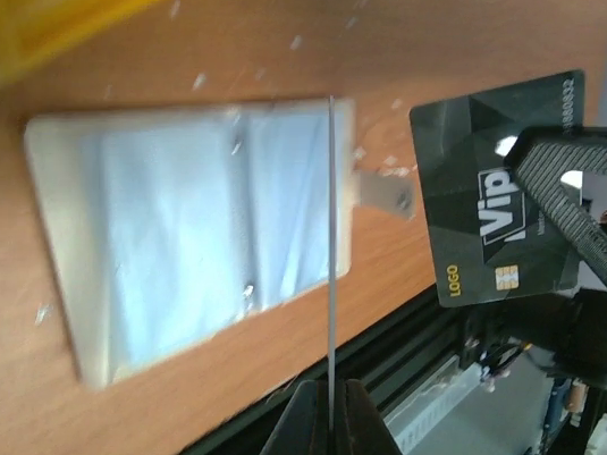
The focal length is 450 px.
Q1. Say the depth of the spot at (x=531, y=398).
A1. About 69.6 centimeters.

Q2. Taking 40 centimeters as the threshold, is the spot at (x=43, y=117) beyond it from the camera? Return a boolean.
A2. False

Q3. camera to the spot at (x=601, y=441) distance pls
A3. About 122.8 centimeters.

